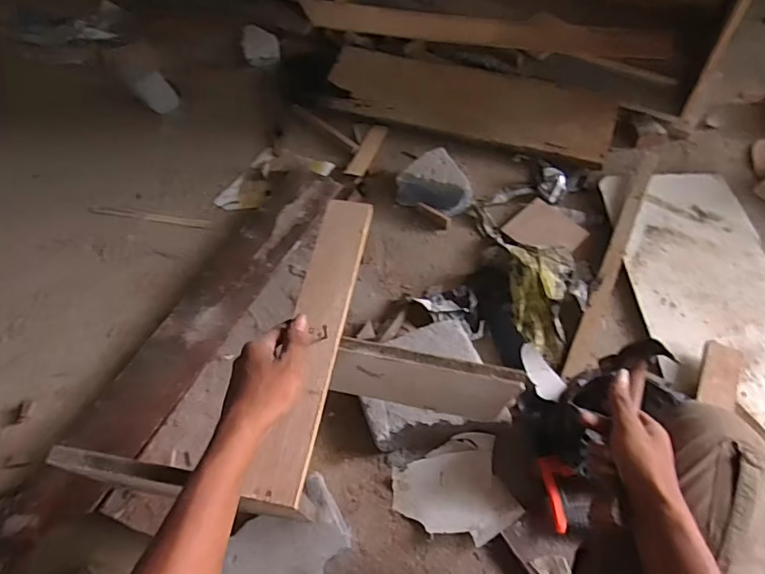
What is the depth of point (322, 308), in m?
0.523
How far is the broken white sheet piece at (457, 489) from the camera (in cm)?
73.9
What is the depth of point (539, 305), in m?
0.845
